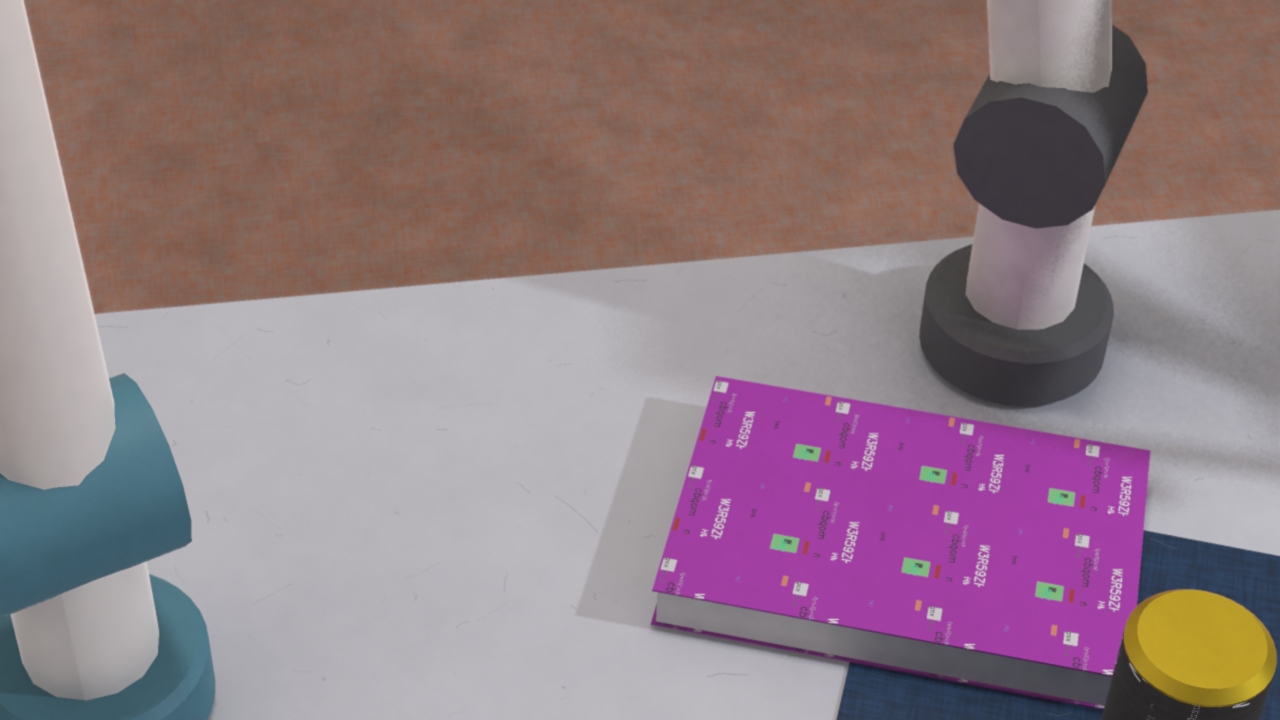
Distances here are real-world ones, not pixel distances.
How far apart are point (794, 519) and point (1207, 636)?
233 mm

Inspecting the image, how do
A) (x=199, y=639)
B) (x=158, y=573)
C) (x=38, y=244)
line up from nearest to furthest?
(x=38, y=244)
(x=199, y=639)
(x=158, y=573)

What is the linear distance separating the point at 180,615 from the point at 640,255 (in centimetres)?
130.6

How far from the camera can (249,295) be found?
2153mm

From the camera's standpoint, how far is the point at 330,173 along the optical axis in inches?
90.19

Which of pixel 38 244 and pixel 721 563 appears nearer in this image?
pixel 38 244

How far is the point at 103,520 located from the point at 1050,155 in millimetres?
427

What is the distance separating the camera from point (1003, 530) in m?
0.994

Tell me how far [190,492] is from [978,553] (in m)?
0.350

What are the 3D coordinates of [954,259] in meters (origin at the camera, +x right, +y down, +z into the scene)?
(0.151, -0.048, 1.109)

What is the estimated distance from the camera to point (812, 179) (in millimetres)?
2302

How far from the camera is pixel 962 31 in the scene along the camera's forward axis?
250.0cm

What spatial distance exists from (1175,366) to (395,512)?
1.251ft

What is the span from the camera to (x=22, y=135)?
75.3 cm

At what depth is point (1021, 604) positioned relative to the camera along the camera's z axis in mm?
963

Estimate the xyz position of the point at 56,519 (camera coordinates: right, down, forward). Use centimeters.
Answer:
(-20.9, 5.7, 82.6)

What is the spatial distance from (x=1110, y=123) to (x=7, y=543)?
1.605ft

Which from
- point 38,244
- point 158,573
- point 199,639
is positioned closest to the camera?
point 38,244

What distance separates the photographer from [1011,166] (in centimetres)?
100.2

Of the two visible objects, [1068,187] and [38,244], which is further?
[1068,187]

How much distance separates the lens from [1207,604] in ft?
2.678

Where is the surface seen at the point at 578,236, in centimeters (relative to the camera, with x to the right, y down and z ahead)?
(-5.9, -11.9, 222.8)
